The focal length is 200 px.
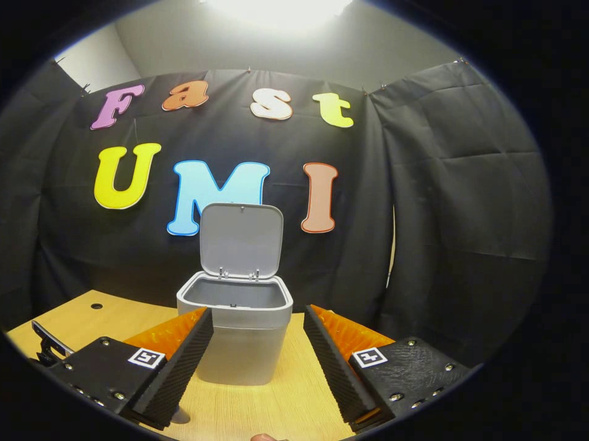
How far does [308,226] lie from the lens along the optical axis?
0.725 metres

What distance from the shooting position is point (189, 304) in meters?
0.242

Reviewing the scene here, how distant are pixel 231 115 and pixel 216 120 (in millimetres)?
66

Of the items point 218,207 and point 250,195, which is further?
point 250,195

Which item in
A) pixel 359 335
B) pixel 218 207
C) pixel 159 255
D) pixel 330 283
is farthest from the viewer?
pixel 330 283

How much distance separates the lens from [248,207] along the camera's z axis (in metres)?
0.415

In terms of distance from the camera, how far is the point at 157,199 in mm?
554

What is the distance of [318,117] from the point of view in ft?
2.512

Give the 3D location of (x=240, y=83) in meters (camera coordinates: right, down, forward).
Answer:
(-0.211, -0.734, 0.677)

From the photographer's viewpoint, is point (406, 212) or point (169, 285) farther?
point (406, 212)

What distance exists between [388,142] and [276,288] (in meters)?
0.847

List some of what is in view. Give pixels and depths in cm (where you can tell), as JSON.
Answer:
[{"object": "bin", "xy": [235, 334], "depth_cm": 25.6}, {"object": "black cloth wall", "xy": [446, 201]}]

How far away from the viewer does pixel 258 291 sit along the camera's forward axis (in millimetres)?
438

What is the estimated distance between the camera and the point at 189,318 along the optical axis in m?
0.109

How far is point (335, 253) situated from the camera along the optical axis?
788 mm

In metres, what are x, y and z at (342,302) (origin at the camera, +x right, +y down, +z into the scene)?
(0.230, 0.409, 0.793)

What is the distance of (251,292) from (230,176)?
16.85 inches

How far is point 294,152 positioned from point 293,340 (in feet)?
2.467
